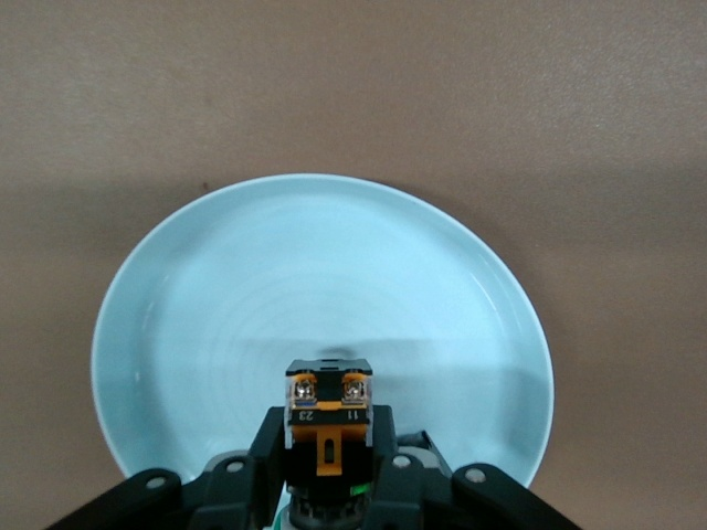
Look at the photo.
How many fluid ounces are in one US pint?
There are 16 US fluid ounces in one US pint.
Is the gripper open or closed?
Closed around a small part.
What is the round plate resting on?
The plate is resting on a plain brown surface.
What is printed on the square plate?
The plate is round rather than square, and no print can be seen on it.
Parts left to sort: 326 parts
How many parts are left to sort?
326 parts
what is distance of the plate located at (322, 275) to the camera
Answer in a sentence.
The distance between the camera and the plate located at (322, 275) comes out to 17.1 centimeters.
